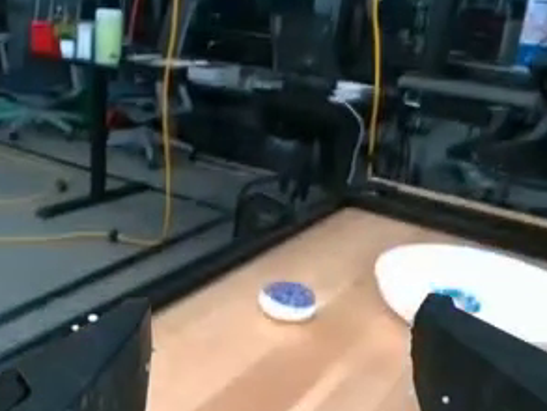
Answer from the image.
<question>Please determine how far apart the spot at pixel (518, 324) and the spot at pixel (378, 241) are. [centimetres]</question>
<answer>22.2 centimeters</answer>
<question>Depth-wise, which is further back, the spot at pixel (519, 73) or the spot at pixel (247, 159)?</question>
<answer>the spot at pixel (247, 159)</answer>
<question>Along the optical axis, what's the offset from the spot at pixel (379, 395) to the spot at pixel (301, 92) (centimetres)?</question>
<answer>176.6 centimeters</answer>
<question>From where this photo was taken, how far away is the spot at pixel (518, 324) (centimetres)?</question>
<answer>52.9 centimeters</answer>
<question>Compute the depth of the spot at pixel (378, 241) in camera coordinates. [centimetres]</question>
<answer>72.5 centimeters</answer>
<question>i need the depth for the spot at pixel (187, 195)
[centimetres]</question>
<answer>354.7 centimeters</answer>
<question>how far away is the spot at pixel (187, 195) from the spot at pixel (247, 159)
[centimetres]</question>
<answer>69.6 centimeters</answer>
